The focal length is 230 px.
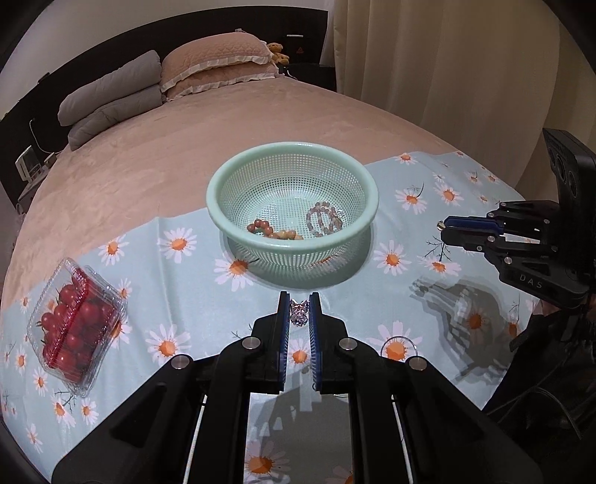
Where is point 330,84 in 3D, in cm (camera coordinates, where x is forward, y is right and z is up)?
(143.4, 25.3, 120.3)

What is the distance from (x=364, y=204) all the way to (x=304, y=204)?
4.24 inches

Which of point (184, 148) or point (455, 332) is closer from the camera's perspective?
point (455, 332)

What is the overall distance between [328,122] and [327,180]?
1.082ft

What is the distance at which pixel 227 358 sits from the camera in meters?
0.07

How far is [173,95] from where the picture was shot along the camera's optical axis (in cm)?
92.7

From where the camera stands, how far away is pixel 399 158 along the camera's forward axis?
448 mm

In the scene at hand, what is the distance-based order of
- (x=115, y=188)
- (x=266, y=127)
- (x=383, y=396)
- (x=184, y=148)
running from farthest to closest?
(x=266, y=127) > (x=184, y=148) > (x=115, y=188) > (x=383, y=396)

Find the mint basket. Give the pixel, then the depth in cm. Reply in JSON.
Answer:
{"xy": [293, 193], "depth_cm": 36.6}

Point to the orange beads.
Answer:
(270,232)

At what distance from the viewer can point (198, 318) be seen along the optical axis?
0.748 ft

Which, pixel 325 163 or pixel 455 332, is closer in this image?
pixel 455 332

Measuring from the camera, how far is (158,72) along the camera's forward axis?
2.566 feet

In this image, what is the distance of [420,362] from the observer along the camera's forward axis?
64 millimetres

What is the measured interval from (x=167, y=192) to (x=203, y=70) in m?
1.05

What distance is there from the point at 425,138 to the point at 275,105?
0.51 meters

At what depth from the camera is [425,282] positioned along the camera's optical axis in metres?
0.27

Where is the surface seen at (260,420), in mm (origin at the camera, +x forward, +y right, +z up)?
(164, -34, -164)

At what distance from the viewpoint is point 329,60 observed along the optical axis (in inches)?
54.84
